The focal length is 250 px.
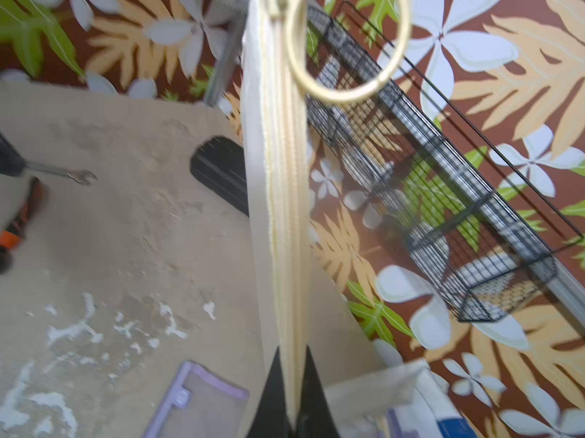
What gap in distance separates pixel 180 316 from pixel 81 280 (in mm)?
152

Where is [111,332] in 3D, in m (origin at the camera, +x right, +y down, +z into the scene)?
(-0.262, 0.153, 0.352)

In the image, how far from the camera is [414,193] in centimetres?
50.0

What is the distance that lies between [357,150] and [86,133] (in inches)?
22.22

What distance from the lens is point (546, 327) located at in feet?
1.35

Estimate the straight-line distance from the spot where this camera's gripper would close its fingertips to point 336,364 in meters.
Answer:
0.51

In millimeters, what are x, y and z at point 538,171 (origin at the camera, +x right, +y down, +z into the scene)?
(377, -69, 380)

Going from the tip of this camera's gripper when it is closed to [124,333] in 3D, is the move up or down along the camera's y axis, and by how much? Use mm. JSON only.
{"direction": "down", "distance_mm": 107}

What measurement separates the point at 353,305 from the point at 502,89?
1.677 feet

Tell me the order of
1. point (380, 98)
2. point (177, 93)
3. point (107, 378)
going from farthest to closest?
point (177, 93) > point (380, 98) > point (107, 378)

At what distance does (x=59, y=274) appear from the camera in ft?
1.17

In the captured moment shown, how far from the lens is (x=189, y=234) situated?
0.51m

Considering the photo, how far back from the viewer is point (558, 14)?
33.8 cm

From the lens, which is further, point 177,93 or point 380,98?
point 177,93

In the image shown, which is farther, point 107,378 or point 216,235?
point 216,235

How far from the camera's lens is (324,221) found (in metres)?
0.66

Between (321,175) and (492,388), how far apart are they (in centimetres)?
54.4

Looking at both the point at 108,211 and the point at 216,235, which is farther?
the point at 216,235

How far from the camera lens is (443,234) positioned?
48.4 centimetres

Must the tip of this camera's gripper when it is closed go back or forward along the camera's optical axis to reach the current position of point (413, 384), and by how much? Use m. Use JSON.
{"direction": "forward", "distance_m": 0.201}

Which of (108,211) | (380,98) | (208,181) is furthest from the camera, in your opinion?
(208,181)

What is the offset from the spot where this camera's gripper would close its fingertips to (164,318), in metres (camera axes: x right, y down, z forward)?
(-0.208, 0.101, 0.304)

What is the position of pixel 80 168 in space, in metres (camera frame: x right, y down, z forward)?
(-0.401, -0.088, 0.458)

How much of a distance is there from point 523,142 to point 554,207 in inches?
3.93

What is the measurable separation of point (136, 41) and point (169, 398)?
0.72 m

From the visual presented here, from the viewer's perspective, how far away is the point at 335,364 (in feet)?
1.73

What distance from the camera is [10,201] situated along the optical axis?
0.37m
